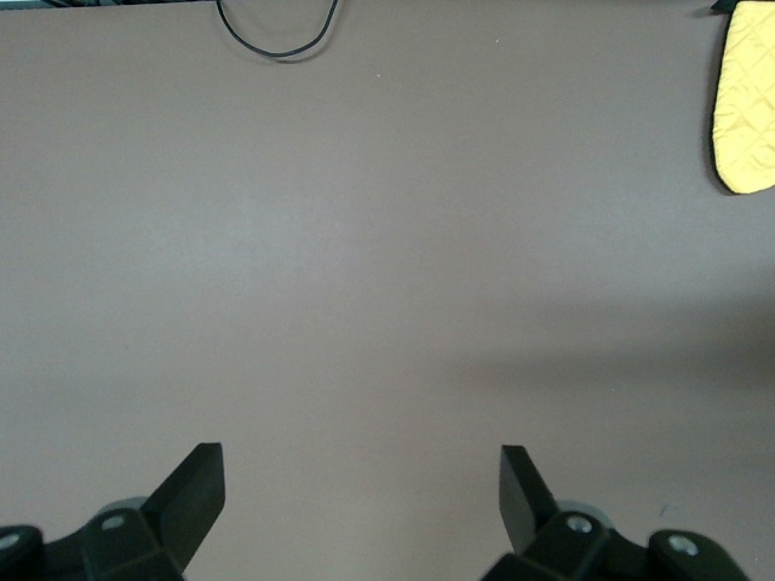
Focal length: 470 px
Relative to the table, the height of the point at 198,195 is 0.000 m.
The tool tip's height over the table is 0.450 m.
